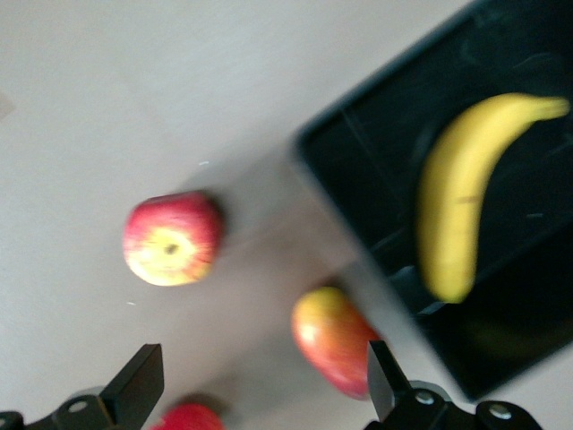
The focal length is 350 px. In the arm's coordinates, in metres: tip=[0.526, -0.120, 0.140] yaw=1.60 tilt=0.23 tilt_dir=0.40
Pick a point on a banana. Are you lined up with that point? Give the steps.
Banana: at (468, 150)
Where the gripper would land: (262, 240)
Error right in the picture ≈ 0.159 m
Error up in the picture ≈ 0.076 m
Picture right, in the arm's axes = (cos(yaw), sin(yaw)) = (cos(1.60), sin(1.60)) = (-0.029, 1.000)
Picture up, in the arm's axes = (-sin(yaw), cos(yaw)) = (-1.000, -0.029)
Move = error right × picture right + error up × picture up = 0.159 × (-0.029, 1.000) + 0.076 × (-1.000, -0.029) = (-0.081, 0.157) m
New position = tip + move = (0.526, -0.120) + (-0.081, 0.157) = (0.445, 0.037) m
Distance to move = √((-0.081)² + 0.157²) = 0.177 m
Lined up (within 0.02 m)? 0.177 ≥ 0.02, so no
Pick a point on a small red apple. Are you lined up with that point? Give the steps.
Small red apple: at (190, 416)
Where the gripper would land: (262, 240)
Error right in the picture ≈ -0.075 m
Error up in the picture ≈ -0.158 m
Picture right, in the arm's axes = (cos(yaw), sin(yaw)) = (cos(1.60), sin(1.60)) = (-0.029, 1.000)
Picture up, in the arm's axes = (-sin(yaw), cos(yaw)) = (-1.000, -0.029)
Move = error right × picture right + error up × picture up = -0.075 × (-0.029, 1.000) + (-0.158) × (-1.000, -0.029) = (0.160, -0.070) m
New position = tip + move = (0.526, -0.120) + (0.160, -0.070) = (0.686, -0.190) m
Distance to move = √(0.160² + (-0.070)²) = 0.175 m
Lined up (within 0.02 m)? 0.175 ≥ 0.02, so no
